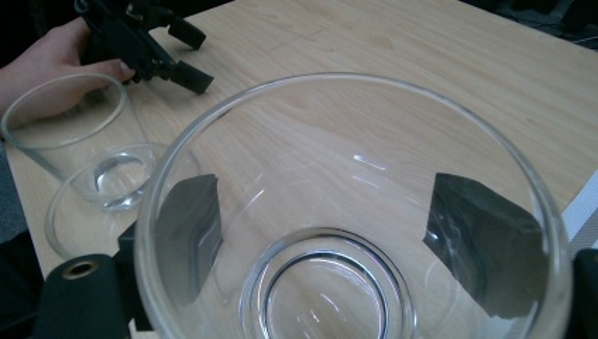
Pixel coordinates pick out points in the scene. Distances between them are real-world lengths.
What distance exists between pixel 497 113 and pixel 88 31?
419 millimetres

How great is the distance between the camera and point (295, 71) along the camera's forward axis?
362 millimetres

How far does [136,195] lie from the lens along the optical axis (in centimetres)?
24.9

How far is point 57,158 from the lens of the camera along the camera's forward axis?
0.183 m

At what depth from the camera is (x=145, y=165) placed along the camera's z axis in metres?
0.264

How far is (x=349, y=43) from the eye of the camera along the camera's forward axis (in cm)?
39.8

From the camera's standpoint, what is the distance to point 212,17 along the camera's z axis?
1.460ft

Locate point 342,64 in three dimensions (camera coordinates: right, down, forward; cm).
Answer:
(5.2, -12.6, 36.9)

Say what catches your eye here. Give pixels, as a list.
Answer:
- glass [339, 175]

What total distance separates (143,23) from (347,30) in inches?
10.03

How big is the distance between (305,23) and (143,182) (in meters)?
0.314

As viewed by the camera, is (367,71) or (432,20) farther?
(432,20)

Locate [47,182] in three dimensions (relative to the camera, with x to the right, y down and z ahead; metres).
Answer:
(-0.216, 0.012, 0.262)

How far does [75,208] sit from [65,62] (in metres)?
0.145

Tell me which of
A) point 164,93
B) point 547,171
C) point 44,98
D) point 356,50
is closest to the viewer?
point 44,98

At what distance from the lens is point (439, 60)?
0.373m

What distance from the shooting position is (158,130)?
0.300 metres

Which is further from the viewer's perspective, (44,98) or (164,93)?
(164,93)
